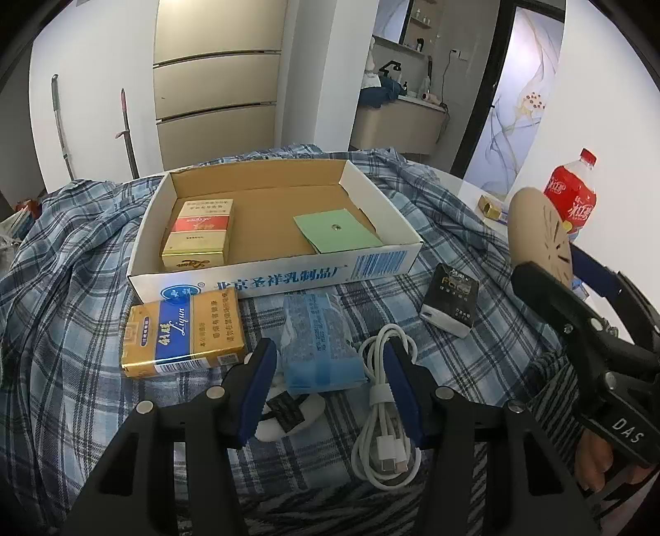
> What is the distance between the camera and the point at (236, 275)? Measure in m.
0.165 m.
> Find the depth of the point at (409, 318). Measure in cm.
20.3 cm.
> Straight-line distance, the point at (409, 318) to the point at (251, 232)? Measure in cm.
17.2 cm.
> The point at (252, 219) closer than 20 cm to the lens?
No.
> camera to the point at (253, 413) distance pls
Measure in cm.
7.2 cm.
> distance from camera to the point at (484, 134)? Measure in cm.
142.5 cm.
